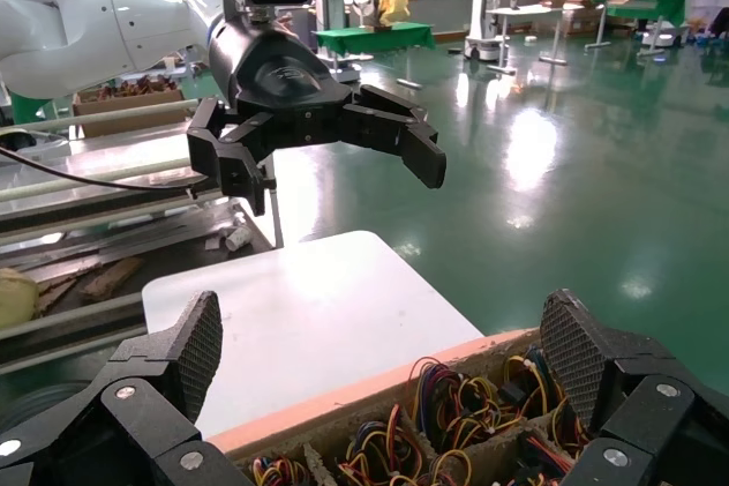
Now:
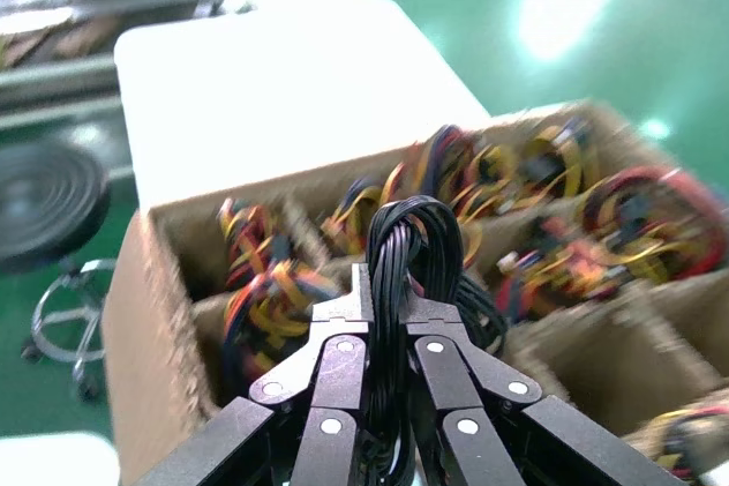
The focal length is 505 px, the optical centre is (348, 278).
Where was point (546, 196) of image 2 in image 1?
[521, 418]
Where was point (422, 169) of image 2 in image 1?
[416, 406]
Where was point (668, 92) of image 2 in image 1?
[632, 264]
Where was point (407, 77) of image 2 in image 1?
[394, 296]
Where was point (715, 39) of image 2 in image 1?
[659, 215]
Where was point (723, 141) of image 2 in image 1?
[695, 301]
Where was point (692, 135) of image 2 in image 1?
[665, 299]
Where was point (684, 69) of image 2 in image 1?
[640, 242]
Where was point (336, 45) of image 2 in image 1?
[330, 274]
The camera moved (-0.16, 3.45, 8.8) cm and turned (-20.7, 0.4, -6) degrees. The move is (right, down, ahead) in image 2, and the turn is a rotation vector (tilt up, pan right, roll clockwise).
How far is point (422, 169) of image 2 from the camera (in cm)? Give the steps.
In image 1: (416, 406)
Lens distortion: small
Without the rotation = (416, 406) rotated by (20.7, -0.4, 6) degrees = (407, 227)
Shift in y = 227 - 169 = 58 px
Pixels from centre = 227 - 278 = -51 px
Depth = (focal length * move down - pixels from centre * move ahead) / shift = (505 * 3.45 - (-51) * 8.8) / 58 = (1742.25 - (-448.8)) / 58 = 2191.05 / 58 = 37.8 cm
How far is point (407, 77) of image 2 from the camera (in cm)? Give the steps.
In image 1: (394, 296)
Lens distortion: small
Without the rotation = (394, 296) rotated by (20.7, -0.4, 6) degrees = (400, 113)
Shift in y = 113 - 77 = 36 px
Pixels from centre = 113 - 278 = -165 px
Depth = (focal length * move down - pixels from centre * move ahead) / shift = (505 * 3.45 - (-165) * 8.8) / 36 = (1742.25 - (-1452)) / 36 = 3194.25 / 36 = 88.7 cm
